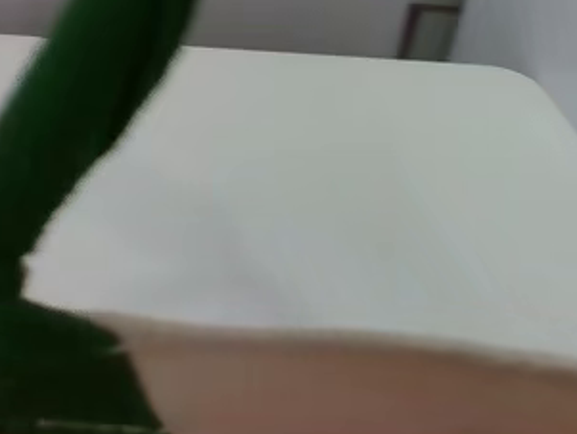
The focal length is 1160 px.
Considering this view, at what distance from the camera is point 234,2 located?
72.9 cm

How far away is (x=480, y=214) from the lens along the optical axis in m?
0.566

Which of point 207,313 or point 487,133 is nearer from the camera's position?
point 207,313

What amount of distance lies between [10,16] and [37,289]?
0.275 metres

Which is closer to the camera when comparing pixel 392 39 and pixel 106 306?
pixel 106 306

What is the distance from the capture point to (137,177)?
539mm

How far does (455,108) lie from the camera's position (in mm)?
653

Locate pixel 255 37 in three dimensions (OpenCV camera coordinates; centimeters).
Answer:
(-2.1, -11.6, 74.6)

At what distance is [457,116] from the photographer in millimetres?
645

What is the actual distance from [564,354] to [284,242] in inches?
5.05

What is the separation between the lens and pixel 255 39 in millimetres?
747

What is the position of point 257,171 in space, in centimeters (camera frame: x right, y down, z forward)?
(-1.5, -2.2, 56.2)

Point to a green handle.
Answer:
[121, 33]

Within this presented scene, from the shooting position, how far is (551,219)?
1.879 ft

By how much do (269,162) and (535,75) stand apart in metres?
0.210

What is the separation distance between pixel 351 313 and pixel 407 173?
0.402ft

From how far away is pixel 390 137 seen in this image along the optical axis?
61.3cm
